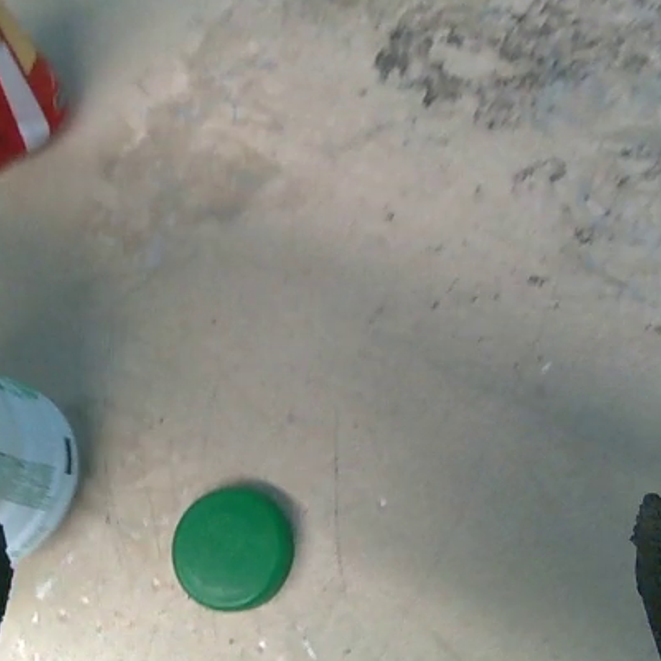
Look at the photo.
The dark green cap measures 0.04 metres across.
The dark green cap lies at roughly 0.22 metres from the camera.
